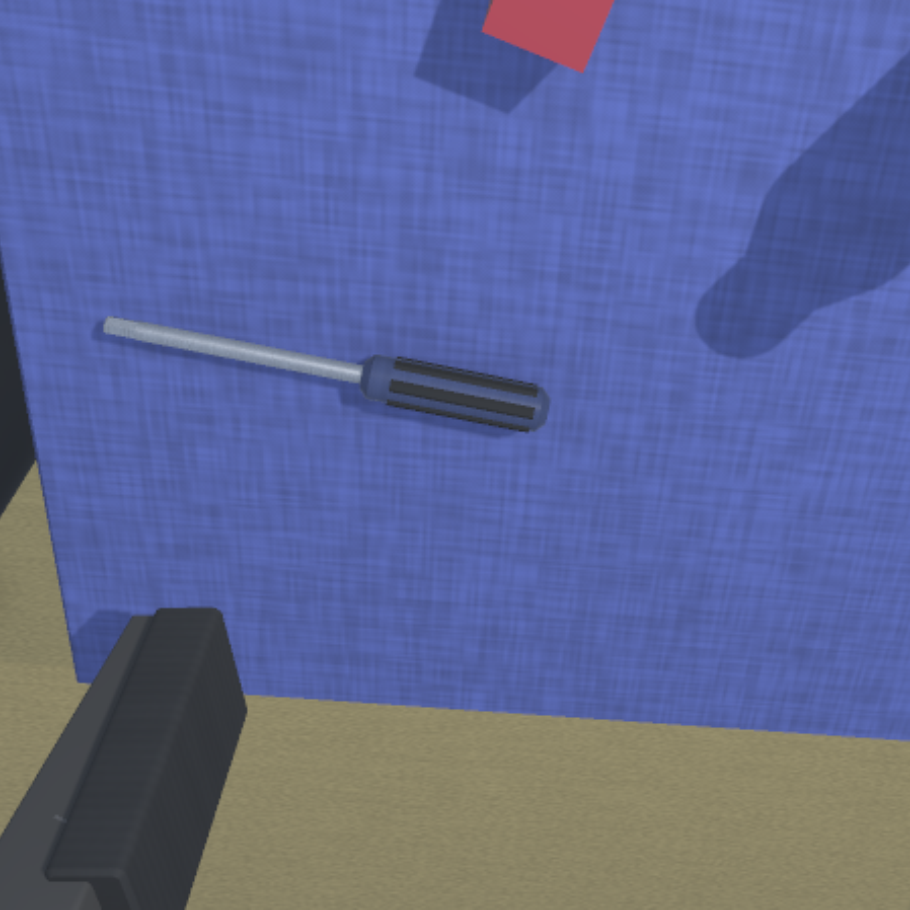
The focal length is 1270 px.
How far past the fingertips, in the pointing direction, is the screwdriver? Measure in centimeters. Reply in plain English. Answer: The gripper's remaining advance to be level with the screwdriver is 25.0 centimetres.
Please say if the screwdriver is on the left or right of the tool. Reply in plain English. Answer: The side of the gripper that the screwdriver is on is the left.
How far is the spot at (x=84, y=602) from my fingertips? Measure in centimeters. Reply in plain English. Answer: The gap from the gripper tips to the spot at (x=84, y=602) is around 42.4 centimetres.
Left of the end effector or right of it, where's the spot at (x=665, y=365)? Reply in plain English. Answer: The side of the gripper that the spot at (x=665, y=365) is on is the right.
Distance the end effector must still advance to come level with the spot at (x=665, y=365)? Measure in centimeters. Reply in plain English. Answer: Ignoring sideways offset, the spot at (x=665, y=365) is ahead of the fingertips along the gripper's pointing direction by 26.5 centimetres.
